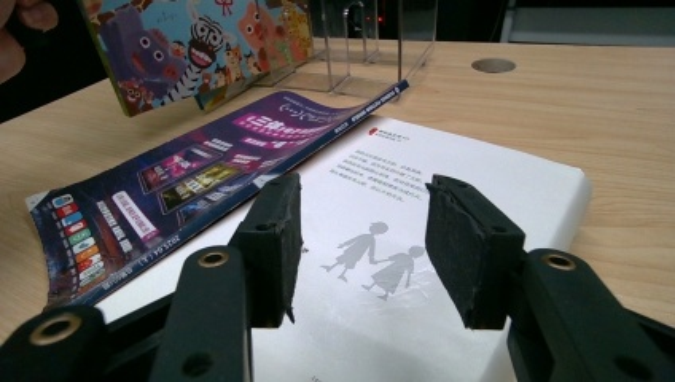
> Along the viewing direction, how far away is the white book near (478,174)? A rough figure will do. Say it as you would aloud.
Nineteen centimetres
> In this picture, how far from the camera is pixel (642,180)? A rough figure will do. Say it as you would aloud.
Twenty-three centimetres
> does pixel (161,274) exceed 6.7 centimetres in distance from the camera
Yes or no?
Yes
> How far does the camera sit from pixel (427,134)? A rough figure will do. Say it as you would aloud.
Twenty-three centimetres
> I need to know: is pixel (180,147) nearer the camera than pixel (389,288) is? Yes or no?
No
